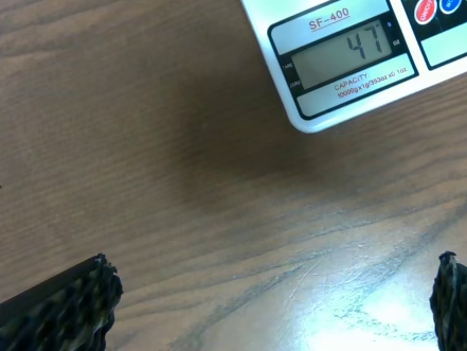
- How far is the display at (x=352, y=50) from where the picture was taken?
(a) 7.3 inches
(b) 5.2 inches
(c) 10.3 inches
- a
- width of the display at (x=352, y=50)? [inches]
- 0.8 inches.
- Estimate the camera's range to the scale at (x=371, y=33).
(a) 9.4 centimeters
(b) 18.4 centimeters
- b
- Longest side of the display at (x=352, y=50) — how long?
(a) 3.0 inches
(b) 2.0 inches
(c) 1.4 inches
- b
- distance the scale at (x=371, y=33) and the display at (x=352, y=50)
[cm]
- 1.4 centimeters.
